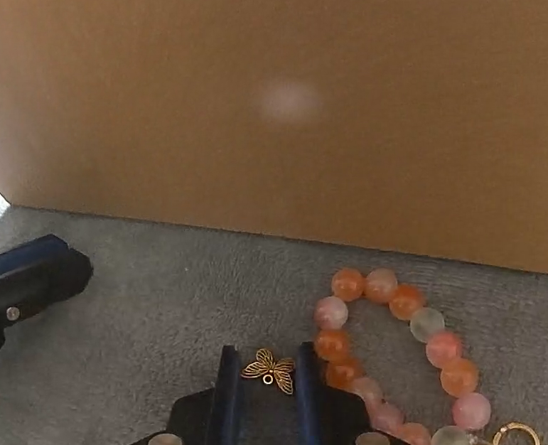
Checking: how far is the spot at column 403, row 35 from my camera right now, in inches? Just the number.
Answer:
2.9
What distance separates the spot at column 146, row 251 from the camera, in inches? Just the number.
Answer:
6.4
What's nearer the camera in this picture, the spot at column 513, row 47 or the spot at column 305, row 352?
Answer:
spot at column 513, row 47
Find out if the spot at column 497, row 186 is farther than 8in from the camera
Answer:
No.
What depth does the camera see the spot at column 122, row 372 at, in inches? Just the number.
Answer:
5.2
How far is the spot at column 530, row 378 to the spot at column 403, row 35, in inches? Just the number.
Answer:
3.7
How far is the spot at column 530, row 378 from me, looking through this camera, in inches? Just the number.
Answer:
4.0
